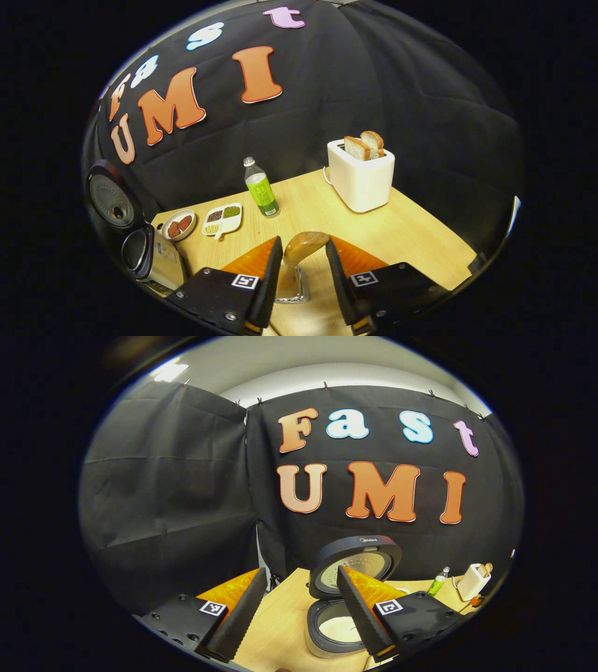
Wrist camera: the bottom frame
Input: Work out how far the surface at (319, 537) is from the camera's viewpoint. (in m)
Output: Around 0.833 m.
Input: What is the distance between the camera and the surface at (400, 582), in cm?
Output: It's about 56.8 cm away.
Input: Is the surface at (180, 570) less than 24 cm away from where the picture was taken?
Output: no
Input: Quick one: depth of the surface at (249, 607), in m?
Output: Roughly 0.084 m from the viewpoint.
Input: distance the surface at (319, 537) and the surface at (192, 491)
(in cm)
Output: About 75.0 cm, straight-line.
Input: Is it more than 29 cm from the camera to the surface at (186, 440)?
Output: yes
